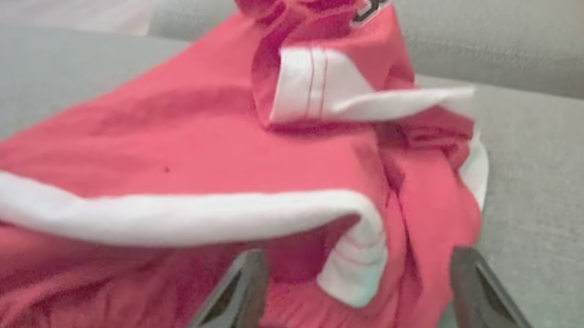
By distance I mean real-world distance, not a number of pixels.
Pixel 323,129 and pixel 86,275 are 98 mm apart.
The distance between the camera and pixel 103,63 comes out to 353 mm.
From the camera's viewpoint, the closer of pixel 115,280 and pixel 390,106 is pixel 115,280.
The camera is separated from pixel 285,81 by 178 mm.
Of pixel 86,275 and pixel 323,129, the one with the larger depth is pixel 323,129.
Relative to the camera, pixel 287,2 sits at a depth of 220 mm.
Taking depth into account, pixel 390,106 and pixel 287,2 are 72 mm apart.
